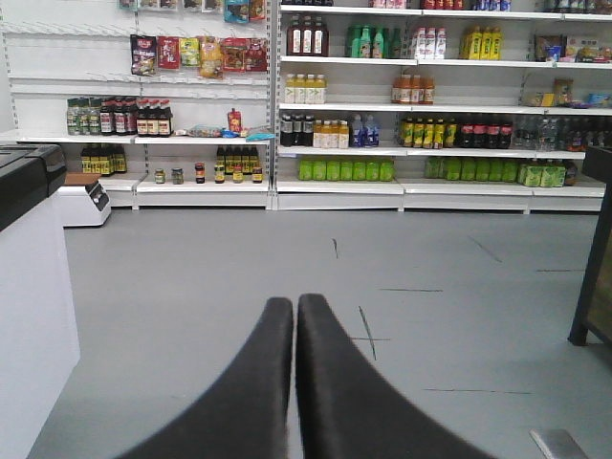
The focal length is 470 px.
* **the surface at column 551, row 180 vs the white cabinet near column 33, row 316 depth delta (m):** 2.49
* **measured depth of the surface at column 318, row 392 (m):** 0.09
* **depth reading for the surface at column 549, row 263 (m):** 2.51
* **foreground pick, the surface at column 515, row 63 vs the surface at column 51, row 439:** surface at column 51, row 439
* **far object the surface at column 138, row 276 vs the surface at column 493, row 115:** surface at column 493, row 115
